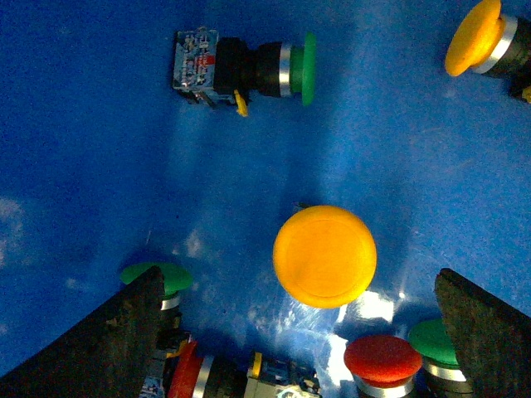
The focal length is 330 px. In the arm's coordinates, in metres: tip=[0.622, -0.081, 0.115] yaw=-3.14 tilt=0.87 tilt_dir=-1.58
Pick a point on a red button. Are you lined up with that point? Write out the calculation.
Red button: at (383, 358)
Going straight down, the gripper lands at: (288, 278)
Gap right in the picture ≈ 0.051 m
Gap up in the picture ≈ -0.031 m
Picture right, in the arm's axes = (cos(yaw), sin(yaw)) = (cos(-3.14), sin(-3.14)) = (-1.000, -0.002)
Picture up, in the arm's axes = (-sin(yaw), cos(yaw)) = (0.002, -1.000)
Move = gap right × picture right + gap up × picture up = 0.051 × (-1.000, -0.002) + (-0.031) × (0.002, -1.000) = (-0.051, 0.031) m
Target = tip + move = (0.622, -0.081) + (-0.051, 0.031) = (0.571, -0.050) m
Distance to move = √((-0.051)² + 0.031²) = 0.060 m
Lined up (within 0.02 m)? 0.060 ≥ 0.02, so no
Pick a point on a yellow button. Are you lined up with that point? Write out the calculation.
Yellow button: at (323, 257)
Going straight down, the gripper lands at: (288, 278)
Gap right in the picture ≈ 0.012 m
Gap up in the picture ≈ 0.007 m
Picture right, in the arm's axes = (cos(yaw), sin(yaw)) = (cos(-3.14), sin(-3.14)) = (-1.000, -0.002)
Picture up, in the arm's axes = (-sin(yaw), cos(yaw)) = (0.002, -1.000)
Move = gap right × picture right + gap up × picture up = 0.012 × (-1.000, -0.002) + 0.007 × (0.002, -1.000) = (-0.012, -0.007) m
Target = tip + move = (0.622, -0.081) + (-0.012, -0.007) = (0.610, -0.088) m
Distance to move = √((-0.012)² + (-0.007)²) = 0.014 m
Lined up (within 0.02 m)? 0.014 < 0.02, so yes
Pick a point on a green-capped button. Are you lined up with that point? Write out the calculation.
Green-capped button: at (249, 67)
Going straight down, the gripper lands at: (288, 278)
Gap right in the picture ≈ -0.018 m
Gap up in the picture ≈ 0.103 m
Picture right, in the arm's axes = (cos(yaw), sin(yaw)) = (cos(-3.14), sin(-3.14)) = (-1.000, -0.002)
Picture up, in the arm's axes = (-sin(yaw), cos(yaw)) = (0.002, -1.000)
Move = gap right × picture right + gap up × picture up = -0.018 × (-1.000, -0.002) + 0.103 × (0.002, -1.000) = (0.018, -0.103) m
Target = tip + move = (0.622, -0.081) + (0.018, -0.103) = (0.640, -0.184) m
Distance to move = √(0.018² + (-0.103)²) = 0.105 m
Lined up (within 0.02 m)? 0.105 ≥ 0.02, so no
